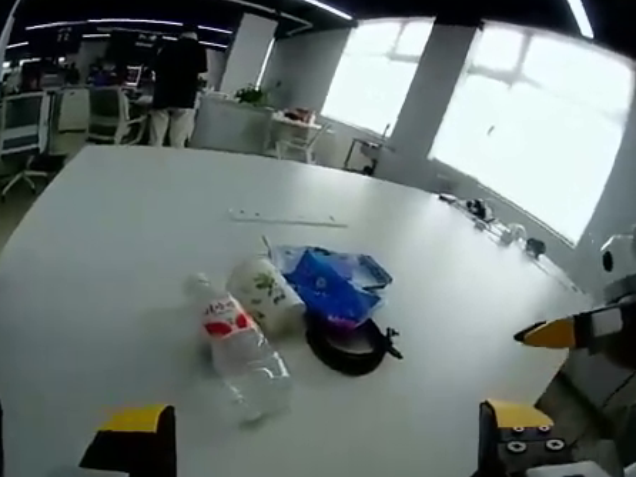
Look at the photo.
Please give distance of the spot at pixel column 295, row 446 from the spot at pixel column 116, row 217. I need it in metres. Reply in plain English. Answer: The spot at pixel column 295, row 446 and the spot at pixel column 116, row 217 sit about 0.489 m from each other.
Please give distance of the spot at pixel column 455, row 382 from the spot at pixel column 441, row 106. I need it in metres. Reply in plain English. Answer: The spot at pixel column 455, row 382 and the spot at pixel column 441, row 106 sit about 3.043 m from each other.
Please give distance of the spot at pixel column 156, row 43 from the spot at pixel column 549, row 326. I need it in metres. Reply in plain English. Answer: The spot at pixel column 156, row 43 and the spot at pixel column 549, row 326 sit about 3.779 m from each other.
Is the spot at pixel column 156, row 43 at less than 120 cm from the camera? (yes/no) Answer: no
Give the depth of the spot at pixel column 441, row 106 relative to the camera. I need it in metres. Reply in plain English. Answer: Relative to the camera, the spot at pixel column 441, row 106 sits at a depth of 2.719 m.
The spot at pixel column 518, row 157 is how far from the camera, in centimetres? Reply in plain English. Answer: The z-distance from the camera to the spot at pixel column 518, row 157 is 215.0 cm.
